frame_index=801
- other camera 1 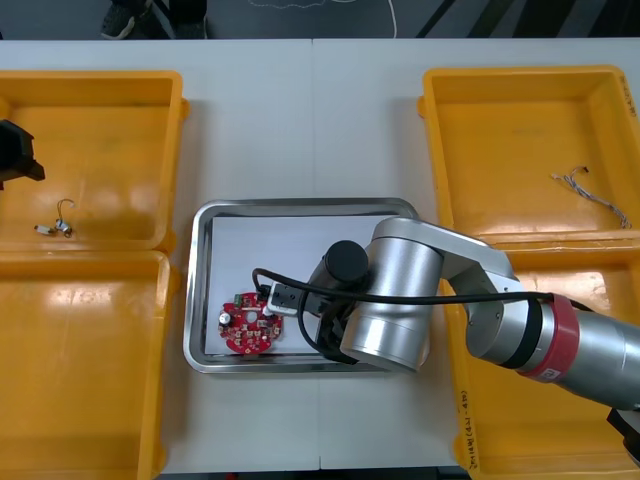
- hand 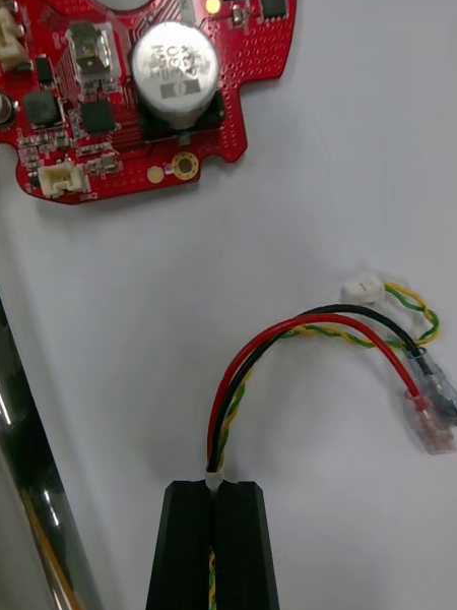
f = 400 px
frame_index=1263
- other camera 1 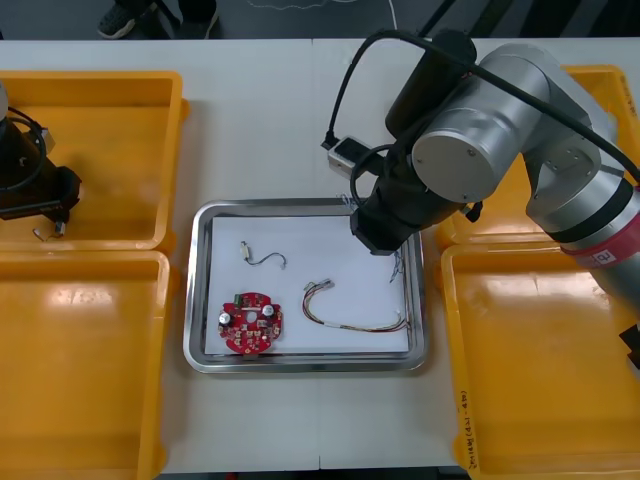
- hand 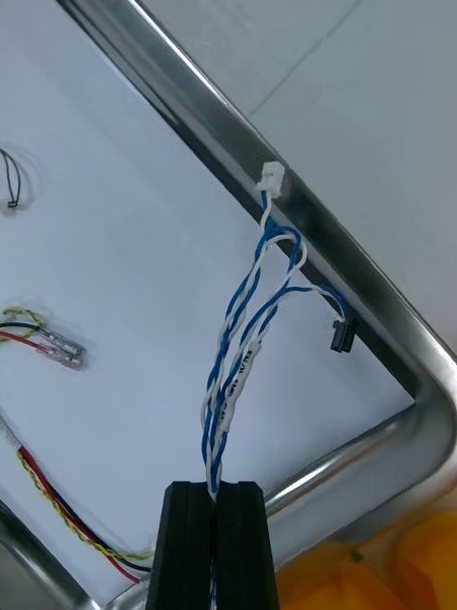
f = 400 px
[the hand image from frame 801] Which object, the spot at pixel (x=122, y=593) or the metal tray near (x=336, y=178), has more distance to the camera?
spot at pixel (x=122, y=593)
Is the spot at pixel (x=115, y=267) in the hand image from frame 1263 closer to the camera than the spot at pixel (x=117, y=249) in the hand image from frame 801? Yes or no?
No
